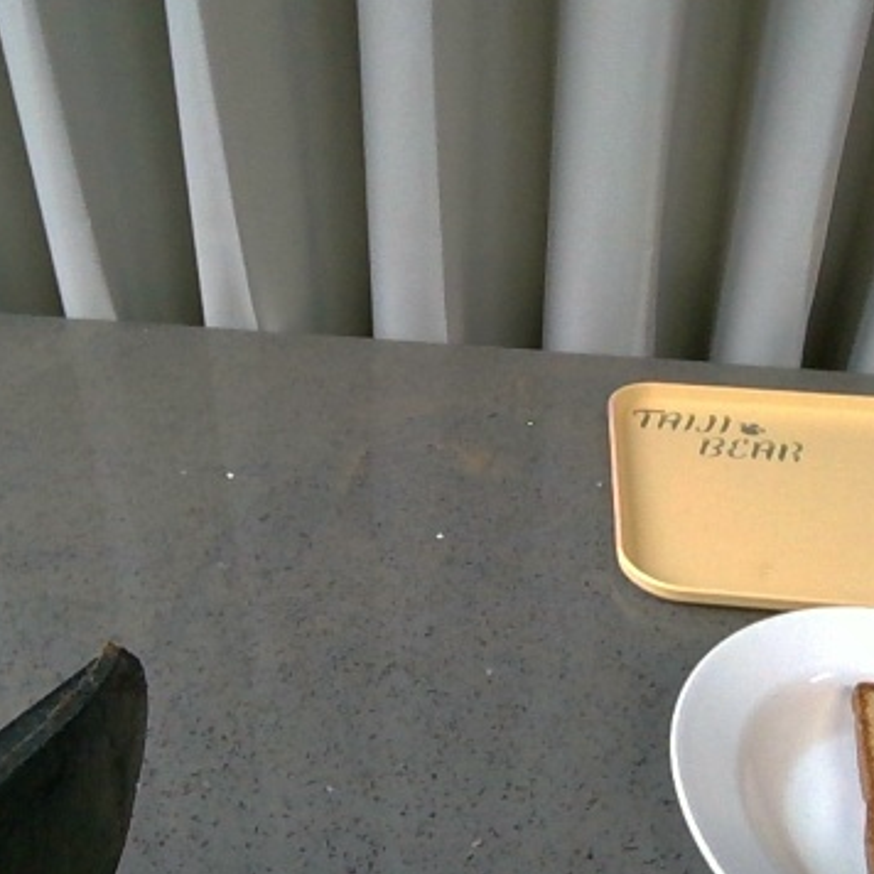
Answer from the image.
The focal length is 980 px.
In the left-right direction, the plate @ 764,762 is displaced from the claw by 12 cm right.
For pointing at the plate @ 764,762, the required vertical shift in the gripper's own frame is down.
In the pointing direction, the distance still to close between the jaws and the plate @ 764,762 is 20 cm.
